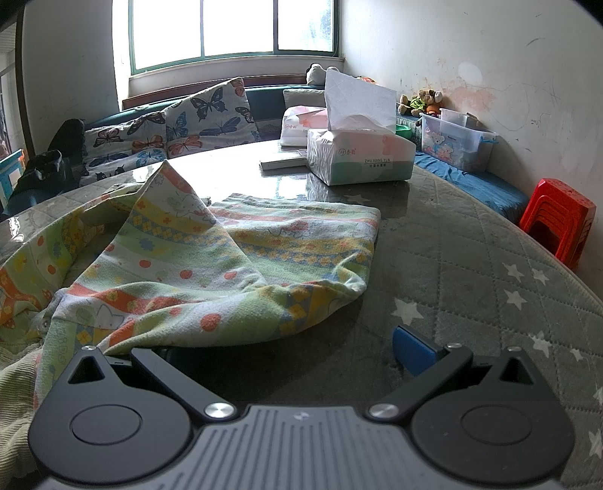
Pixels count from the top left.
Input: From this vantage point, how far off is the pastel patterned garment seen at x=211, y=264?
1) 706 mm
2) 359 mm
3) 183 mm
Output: 3)
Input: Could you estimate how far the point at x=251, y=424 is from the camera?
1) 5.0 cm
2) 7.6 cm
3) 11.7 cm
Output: 1)
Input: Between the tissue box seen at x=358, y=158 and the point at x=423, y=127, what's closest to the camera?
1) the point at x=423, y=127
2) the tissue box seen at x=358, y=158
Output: 2)
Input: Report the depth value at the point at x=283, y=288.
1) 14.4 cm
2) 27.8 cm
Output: 1)
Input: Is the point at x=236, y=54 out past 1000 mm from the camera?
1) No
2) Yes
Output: 2)
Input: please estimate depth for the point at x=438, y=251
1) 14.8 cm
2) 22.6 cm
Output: 2)
